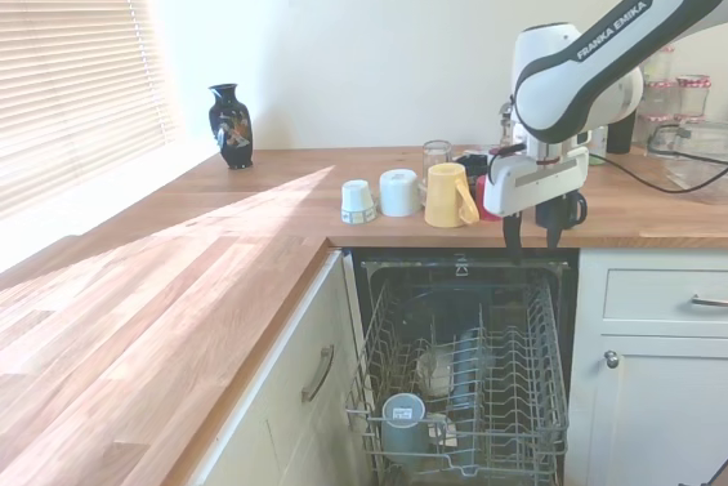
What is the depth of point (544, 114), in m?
0.587
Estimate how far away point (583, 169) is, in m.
0.814
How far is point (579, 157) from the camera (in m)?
0.800
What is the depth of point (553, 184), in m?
0.782
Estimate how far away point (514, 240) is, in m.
0.778
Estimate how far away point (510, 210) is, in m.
0.742
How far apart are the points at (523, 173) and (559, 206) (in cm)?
12.3
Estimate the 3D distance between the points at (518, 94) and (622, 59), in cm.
12.7
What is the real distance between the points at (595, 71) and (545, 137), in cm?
9.7
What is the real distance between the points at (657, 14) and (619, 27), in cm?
3.7
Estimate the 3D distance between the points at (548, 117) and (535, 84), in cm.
4.2
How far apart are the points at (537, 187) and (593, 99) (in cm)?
21.7
